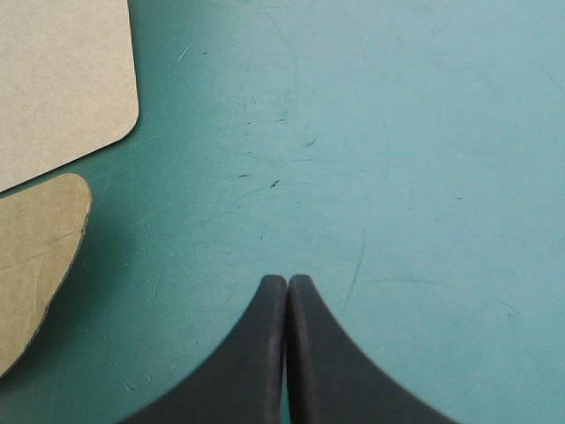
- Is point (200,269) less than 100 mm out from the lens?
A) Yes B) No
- B)
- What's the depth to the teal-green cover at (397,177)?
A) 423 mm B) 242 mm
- B)
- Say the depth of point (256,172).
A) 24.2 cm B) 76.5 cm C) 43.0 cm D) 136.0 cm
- A)
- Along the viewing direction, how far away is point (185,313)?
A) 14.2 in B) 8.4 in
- B)
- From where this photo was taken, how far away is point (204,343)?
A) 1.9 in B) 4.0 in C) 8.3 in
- C)
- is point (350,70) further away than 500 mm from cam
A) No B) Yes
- A)
